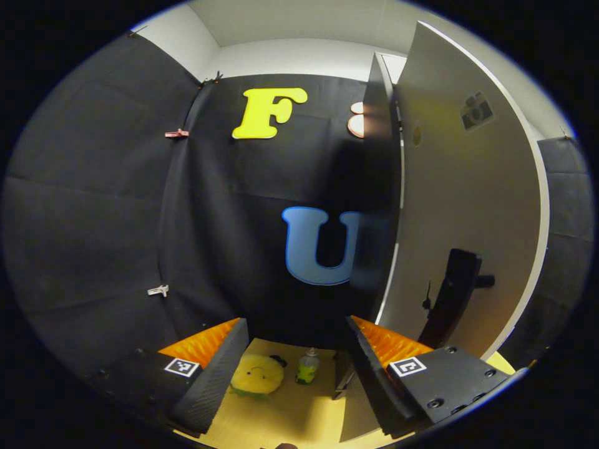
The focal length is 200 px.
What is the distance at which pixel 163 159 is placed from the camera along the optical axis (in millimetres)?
627

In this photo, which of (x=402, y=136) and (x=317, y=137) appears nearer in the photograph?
(x=402, y=136)

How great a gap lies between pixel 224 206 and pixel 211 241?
16.8 cm

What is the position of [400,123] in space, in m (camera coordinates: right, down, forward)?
(0.189, -0.214, 0.290)

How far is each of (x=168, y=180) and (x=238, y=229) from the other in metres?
0.381

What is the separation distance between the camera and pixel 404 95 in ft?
0.830

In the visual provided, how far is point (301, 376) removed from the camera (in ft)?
1.407

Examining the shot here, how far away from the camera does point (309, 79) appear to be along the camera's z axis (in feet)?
2.256

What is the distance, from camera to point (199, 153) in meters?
0.703

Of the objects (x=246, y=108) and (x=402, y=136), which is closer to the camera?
(x=402, y=136)

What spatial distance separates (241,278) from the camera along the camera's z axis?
72.0 centimetres

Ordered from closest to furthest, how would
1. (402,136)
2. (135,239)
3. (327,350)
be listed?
1. (402,136)
2. (135,239)
3. (327,350)

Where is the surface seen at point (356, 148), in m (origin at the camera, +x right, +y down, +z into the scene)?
(0.216, -0.324, 0.680)

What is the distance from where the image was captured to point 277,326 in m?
0.712

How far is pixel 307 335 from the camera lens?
27.69 inches

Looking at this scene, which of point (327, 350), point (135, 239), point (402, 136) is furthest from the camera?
point (327, 350)

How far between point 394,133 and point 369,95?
0.962ft

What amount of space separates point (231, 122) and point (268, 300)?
852 mm

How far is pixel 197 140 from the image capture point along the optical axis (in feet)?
2.319

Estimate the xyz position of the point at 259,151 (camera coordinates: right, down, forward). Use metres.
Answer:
(-0.153, -0.318, 0.710)

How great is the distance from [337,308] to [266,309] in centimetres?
27.8

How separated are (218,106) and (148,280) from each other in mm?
910
